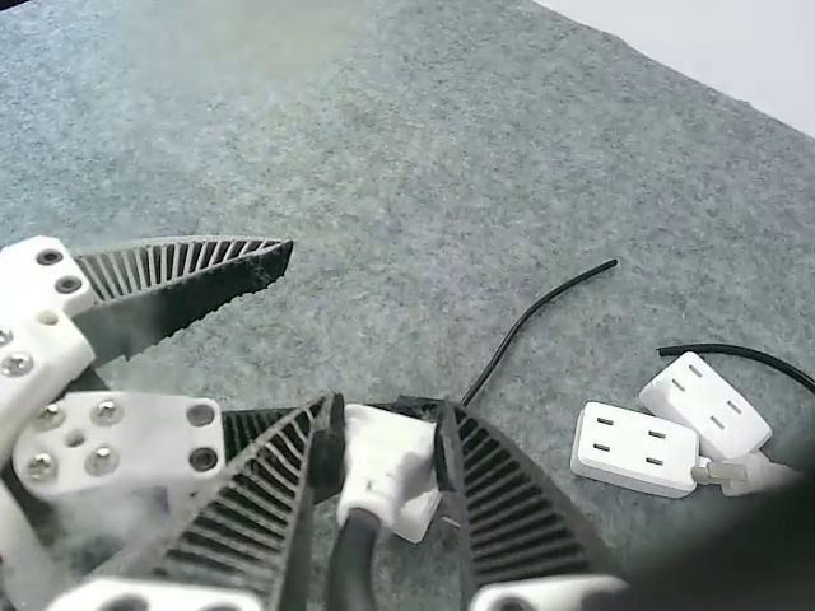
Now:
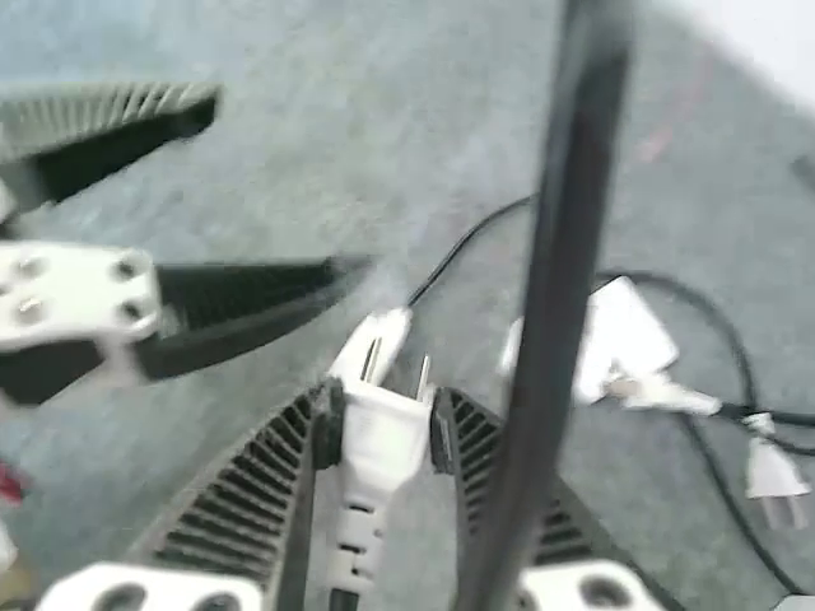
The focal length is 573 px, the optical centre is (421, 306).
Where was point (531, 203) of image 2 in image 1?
[586, 281]
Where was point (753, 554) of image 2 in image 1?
out of view
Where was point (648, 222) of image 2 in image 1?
[711, 290]
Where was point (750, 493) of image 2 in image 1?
out of view
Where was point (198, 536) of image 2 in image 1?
on the gripper
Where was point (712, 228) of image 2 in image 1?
[782, 290]
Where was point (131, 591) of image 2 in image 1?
on the gripper
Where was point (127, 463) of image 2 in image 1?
hidden
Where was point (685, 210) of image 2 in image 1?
[749, 275]
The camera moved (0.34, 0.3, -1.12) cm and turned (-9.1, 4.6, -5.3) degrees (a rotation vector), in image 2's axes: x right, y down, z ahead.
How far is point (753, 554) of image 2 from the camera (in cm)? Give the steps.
In image 1: out of view, so can't triangulate
Depth by eye ≈ 27.2 cm
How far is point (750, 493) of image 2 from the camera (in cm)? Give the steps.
In image 1: out of view, so can't triangulate
Depth by eye ≈ 27.9 cm
